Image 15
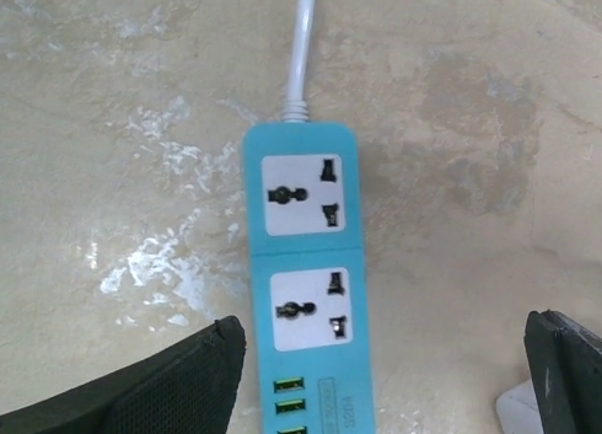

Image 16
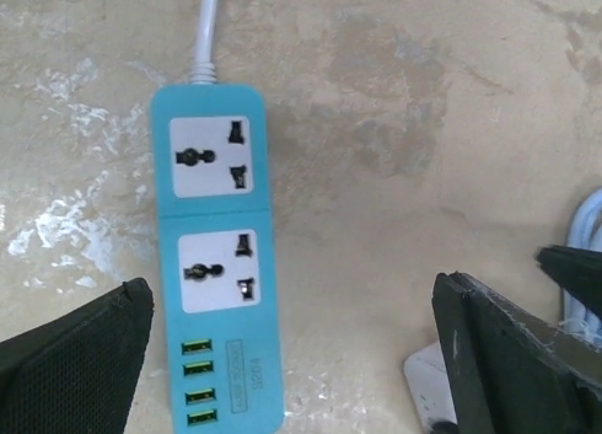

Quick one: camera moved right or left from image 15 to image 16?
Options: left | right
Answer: right
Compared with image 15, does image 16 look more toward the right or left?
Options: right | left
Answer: right
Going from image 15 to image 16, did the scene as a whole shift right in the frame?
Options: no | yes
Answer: no
